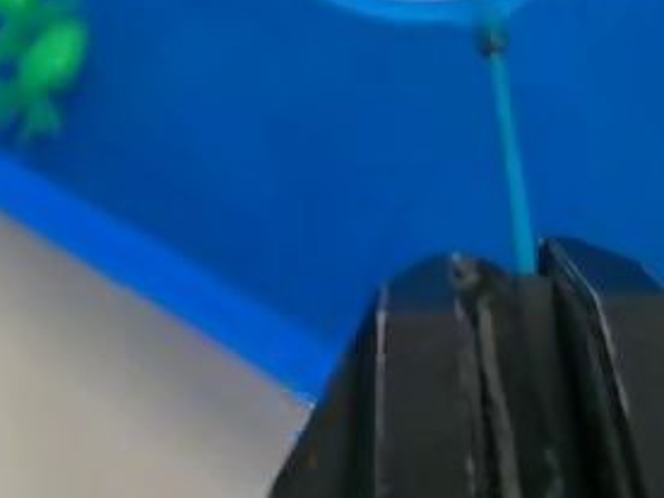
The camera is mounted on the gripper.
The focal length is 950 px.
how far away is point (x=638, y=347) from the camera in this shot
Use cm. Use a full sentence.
The distance from the camera to point (x=638, y=347) is 6.6 cm.

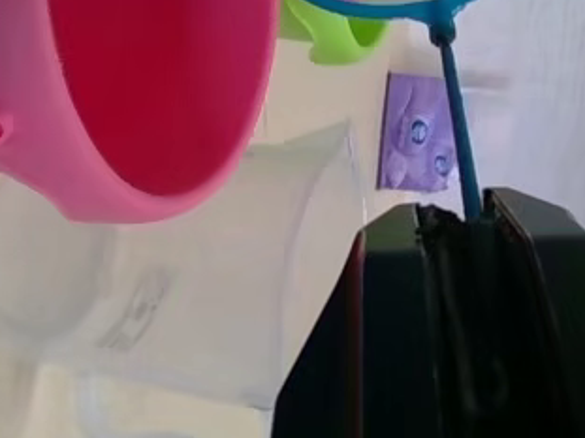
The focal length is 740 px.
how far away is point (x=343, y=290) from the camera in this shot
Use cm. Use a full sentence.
The distance from the camera to point (x=343, y=290) is 7.0 cm.

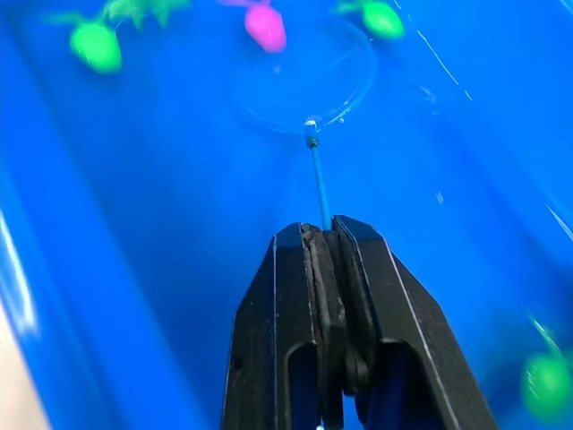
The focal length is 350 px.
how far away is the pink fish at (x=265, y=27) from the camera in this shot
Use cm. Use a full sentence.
The distance from the camera to the pink fish at (x=265, y=27) is 16.2 cm.

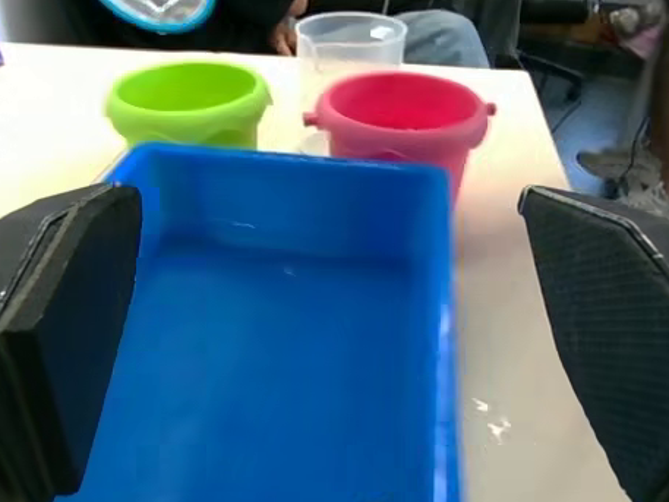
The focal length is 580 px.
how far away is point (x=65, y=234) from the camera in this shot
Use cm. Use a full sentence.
The distance from the camera to point (x=65, y=234) is 6.6 cm.

